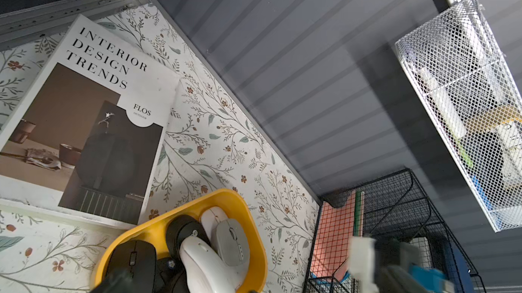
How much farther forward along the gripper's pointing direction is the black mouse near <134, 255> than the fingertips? The black mouse near <134, 255>: 163 millimetres.
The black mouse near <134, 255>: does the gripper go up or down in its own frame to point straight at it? Shift down.
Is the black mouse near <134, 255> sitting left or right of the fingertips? Left, that's it.
